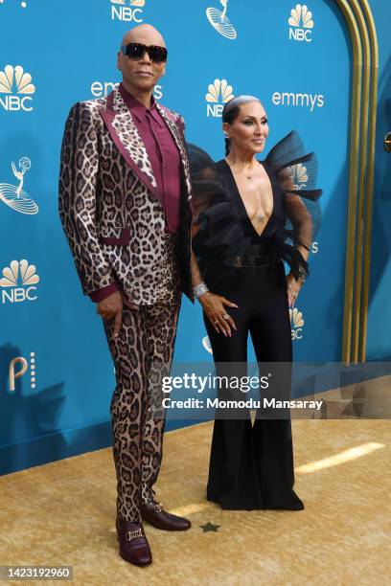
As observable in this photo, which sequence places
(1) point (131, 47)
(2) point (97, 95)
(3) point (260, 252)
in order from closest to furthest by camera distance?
(1) point (131, 47), (3) point (260, 252), (2) point (97, 95)

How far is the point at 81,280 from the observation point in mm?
2275

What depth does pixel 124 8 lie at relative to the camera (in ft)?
10.4

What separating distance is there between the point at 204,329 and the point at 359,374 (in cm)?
117

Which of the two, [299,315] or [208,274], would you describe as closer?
[208,274]

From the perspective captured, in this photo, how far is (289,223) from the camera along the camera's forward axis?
2.74 m

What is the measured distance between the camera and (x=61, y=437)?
3275mm

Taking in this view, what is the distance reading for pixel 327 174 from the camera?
4.07 meters

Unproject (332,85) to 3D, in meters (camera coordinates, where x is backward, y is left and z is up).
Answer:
(-3.99, -0.75, 1.14)

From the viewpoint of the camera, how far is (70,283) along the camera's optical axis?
323cm

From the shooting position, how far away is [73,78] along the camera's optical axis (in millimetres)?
3090

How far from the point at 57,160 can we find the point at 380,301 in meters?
2.31

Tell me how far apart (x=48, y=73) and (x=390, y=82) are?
7.12 ft

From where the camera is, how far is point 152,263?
7.77ft

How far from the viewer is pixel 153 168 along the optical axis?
232cm

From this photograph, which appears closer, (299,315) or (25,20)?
(25,20)

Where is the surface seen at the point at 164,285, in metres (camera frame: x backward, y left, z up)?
(-2.43, 0.10, 0.02)

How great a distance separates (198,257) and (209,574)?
3.57 ft

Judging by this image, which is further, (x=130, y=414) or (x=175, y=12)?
(x=175, y=12)

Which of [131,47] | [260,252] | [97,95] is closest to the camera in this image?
[131,47]

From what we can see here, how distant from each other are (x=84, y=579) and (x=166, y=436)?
4.33ft

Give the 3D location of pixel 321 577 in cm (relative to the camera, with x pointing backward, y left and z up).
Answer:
(-232, -40, -91)

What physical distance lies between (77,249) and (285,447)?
1.12 m
